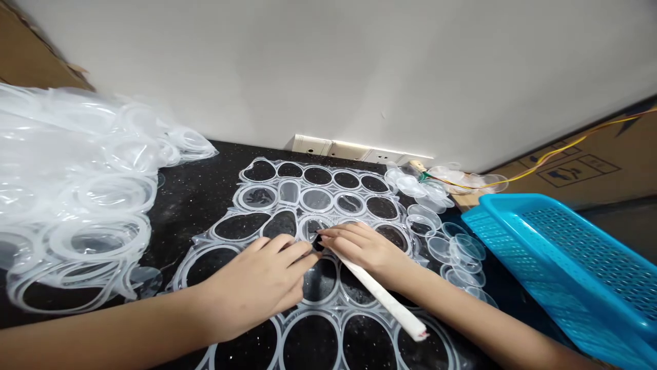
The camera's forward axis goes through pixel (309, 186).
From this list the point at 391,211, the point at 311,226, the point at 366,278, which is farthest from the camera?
the point at 391,211

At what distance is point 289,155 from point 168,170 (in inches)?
8.60

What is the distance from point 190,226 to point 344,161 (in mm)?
328

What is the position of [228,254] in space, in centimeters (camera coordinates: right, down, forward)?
(-10.3, 11.5, 20.3)

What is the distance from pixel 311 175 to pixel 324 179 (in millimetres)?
30

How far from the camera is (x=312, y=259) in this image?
0.19 m

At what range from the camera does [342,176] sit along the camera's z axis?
0.34 m

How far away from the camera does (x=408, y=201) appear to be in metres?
0.33

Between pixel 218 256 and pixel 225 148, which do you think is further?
pixel 225 148

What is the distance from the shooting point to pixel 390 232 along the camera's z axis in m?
0.26

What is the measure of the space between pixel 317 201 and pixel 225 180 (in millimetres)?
164

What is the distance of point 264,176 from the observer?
0.30m

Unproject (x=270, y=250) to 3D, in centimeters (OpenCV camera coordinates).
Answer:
(-4.2, 9.1, 17.1)

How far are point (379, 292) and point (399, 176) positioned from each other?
322 mm

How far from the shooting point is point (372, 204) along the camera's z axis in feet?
0.99

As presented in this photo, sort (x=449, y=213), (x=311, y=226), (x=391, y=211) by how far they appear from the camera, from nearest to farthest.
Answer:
(x=311, y=226) < (x=391, y=211) < (x=449, y=213)

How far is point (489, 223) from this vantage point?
0.865ft

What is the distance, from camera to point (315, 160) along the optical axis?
14.11 inches

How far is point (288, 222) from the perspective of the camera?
0.798 feet

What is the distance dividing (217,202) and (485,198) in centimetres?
43.7

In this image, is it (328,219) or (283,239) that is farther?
(328,219)

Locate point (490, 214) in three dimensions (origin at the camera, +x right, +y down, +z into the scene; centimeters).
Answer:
(28.9, 6.2, 25.6)

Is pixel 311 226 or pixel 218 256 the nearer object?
pixel 218 256
